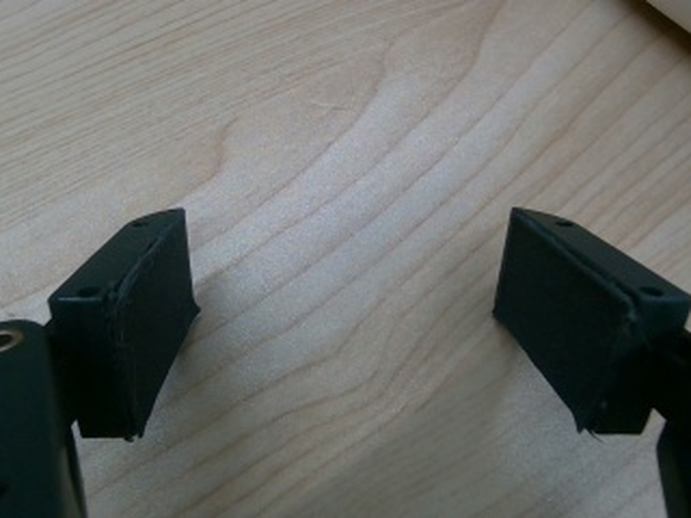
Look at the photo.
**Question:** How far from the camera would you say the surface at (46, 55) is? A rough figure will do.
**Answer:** The camera is 13 cm from the surface at (46, 55).

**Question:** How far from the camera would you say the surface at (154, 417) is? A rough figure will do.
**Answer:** The camera is 9 cm from the surface at (154, 417).

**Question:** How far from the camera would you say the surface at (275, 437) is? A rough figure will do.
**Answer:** The camera is 9 cm from the surface at (275, 437).

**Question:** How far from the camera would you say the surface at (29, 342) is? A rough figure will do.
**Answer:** The camera is 6 cm from the surface at (29, 342).

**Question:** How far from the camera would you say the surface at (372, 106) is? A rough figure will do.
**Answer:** The camera is 13 cm from the surface at (372, 106).

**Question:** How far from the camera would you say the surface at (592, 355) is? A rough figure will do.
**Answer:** The camera is 7 cm from the surface at (592, 355).

